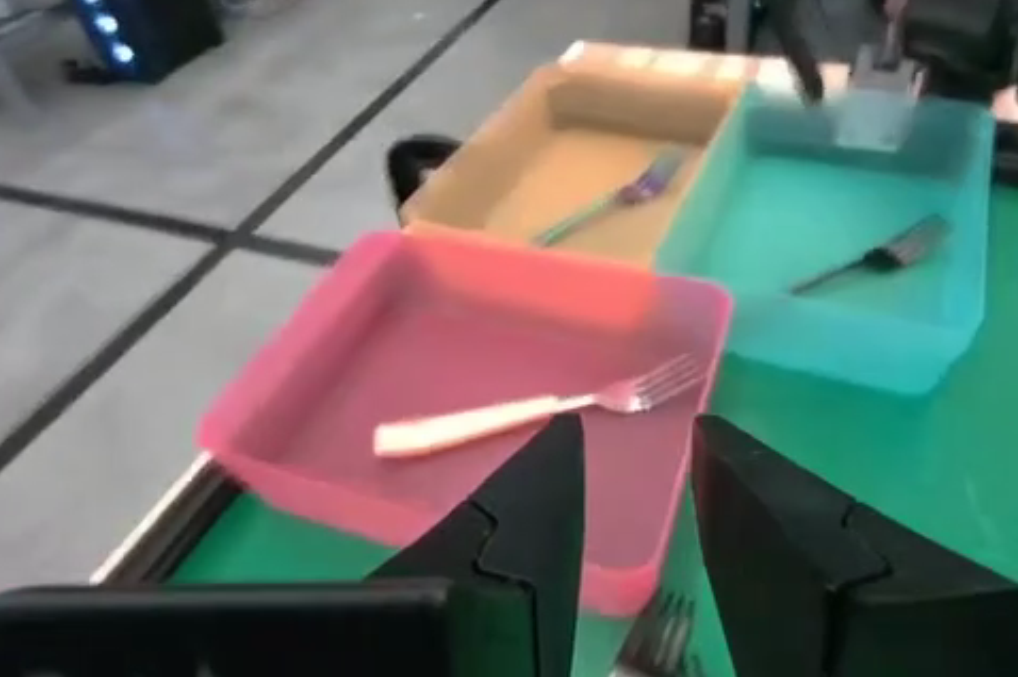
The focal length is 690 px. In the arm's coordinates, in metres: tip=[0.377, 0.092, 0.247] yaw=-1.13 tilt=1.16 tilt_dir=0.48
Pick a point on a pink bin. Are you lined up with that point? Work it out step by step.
Pink bin: pixel (450, 322)
Where the gripper would land, going straight down: below the image
Gap right in the image: about -0.120 m
Gap up in the image: about 0.293 m
Image right, in the arm's axes = (cos(yaw), sin(yaw)) = (cos(-1.13), sin(-1.13)) = (0.427, -0.904)
Image up, in the arm's axes = (-sin(yaw), cos(yaw)) = (0.904, 0.427)
Move = gap right * image right + gap up * image up = -0.120 * (0.427, -0.904) + 0.293 * (0.904, 0.427) = (0.214, 0.234) m
Target = tip + move = (0.377, 0.092) + (0.214, 0.234) = (0.591, 0.326) m
Length of the move = sqrt(0.214^2 + 0.234^2) = 0.317 m
Lined up (within 0.02 m)? 0.317 >= 0.02, so no
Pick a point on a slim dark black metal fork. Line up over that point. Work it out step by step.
Slim dark black metal fork: pixel (659, 624)
Where the gripper would land, going straight down: below the image
Gap right in the image: about 0.009 m
Gap up in the image: about 0.075 m
Image right, in the arm's axes = (cos(yaw), sin(yaw)) = (cos(-1.13), sin(-1.13)) = (0.427, -0.904)
Image up, in the arm's axes = (-sin(yaw), cos(yaw)) = (0.904, 0.427)
Move = gap right * image right + gap up * image up = 0.009 * (0.427, -0.904) + 0.075 * (0.904, 0.427) = (0.072, 0.024) m
Target = tip + move = (0.377, 0.092) + (0.072, 0.024) = (0.449, 0.116) m
Length of the move = sqrt(0.072^2 + 0.024^2) = 0.076 m
Lined up before the move (within 0.02 m)? 0.076 >= 0.02, so no
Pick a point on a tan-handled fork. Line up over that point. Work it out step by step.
Tan-handled fork: pixel (427, 435)
Where the gripper would land, going straight down: below the image
Gap right in the image: about -0.120 m
Gap up in the image: about 0.187 m
Image right, in the arm's axes = (cos(yaw), sin(yaw)) = (cos(-1.13), sin(-1.13)) = (0.427, -0.904)
Image up, in the arm's axes = (-sin(yaw), cos(yaw)) = (0.904, 0.427)
Move = gap right * image right + gap up * image up = -0.120 * (0.427, -0.904) + 0.187 * (0.904, 0.427) = (0.118, 0.188) m
Target = tip + move = (0.377, 0.092) + (0.118, 0.188) = (0.495, 0.280) m
Length of the move = sqrt(0.118^2 + 0.188^2) = 0.222 m
Lined up before the move (within 0.02 m)? 0.222 >= 0.02, so no
